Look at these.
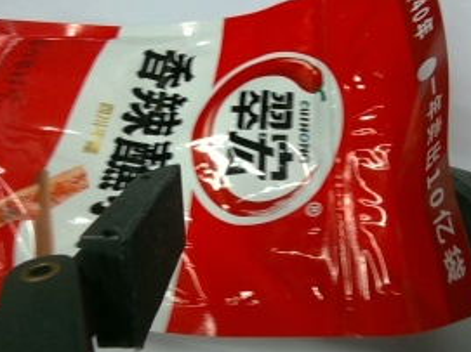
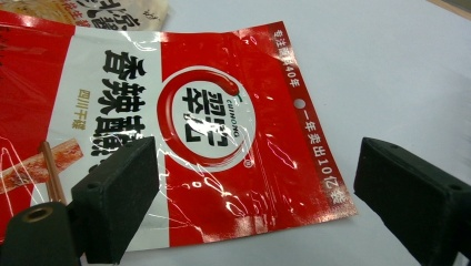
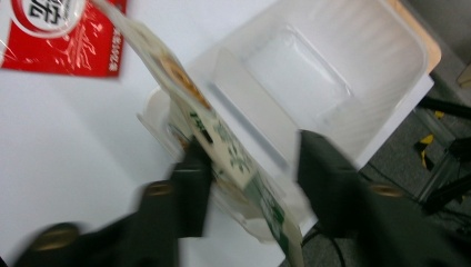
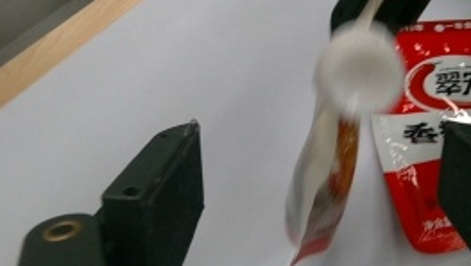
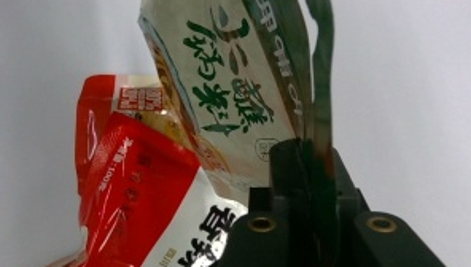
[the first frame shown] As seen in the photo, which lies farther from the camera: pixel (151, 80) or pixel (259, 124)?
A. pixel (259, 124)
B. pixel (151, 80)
B. pixel (151, 80)
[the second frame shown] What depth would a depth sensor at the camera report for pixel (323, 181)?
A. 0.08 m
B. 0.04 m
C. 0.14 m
C. 0.14 m
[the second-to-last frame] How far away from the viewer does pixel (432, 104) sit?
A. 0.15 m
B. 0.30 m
B. 0.30 m
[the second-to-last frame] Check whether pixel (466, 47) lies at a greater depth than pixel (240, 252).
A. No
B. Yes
B. Yes
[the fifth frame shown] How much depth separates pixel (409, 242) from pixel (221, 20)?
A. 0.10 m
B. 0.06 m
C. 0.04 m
C. 0.04 m
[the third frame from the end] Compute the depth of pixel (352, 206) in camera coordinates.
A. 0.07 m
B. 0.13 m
A. 0.07 m
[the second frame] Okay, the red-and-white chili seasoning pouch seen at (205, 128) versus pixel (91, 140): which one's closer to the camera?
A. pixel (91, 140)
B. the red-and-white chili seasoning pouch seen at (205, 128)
A. pixel (91, 140)
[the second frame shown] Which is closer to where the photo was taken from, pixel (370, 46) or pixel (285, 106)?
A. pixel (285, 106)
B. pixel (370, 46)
A. pixel (285, 106)
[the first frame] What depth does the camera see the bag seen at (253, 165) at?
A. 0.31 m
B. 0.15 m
B. 0.15 m
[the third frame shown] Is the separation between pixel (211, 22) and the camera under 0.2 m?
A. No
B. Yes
A. No
